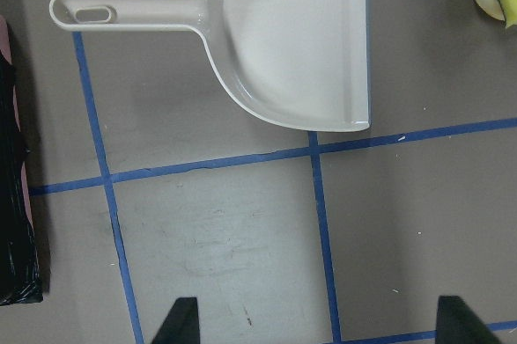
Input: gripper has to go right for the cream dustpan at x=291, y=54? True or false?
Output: false
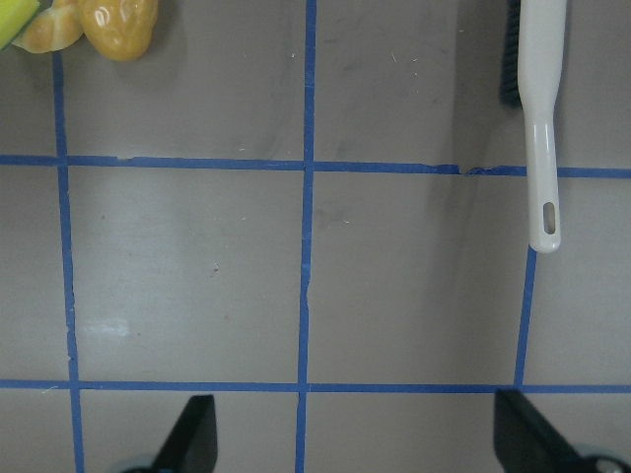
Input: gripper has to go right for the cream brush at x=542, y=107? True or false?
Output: true
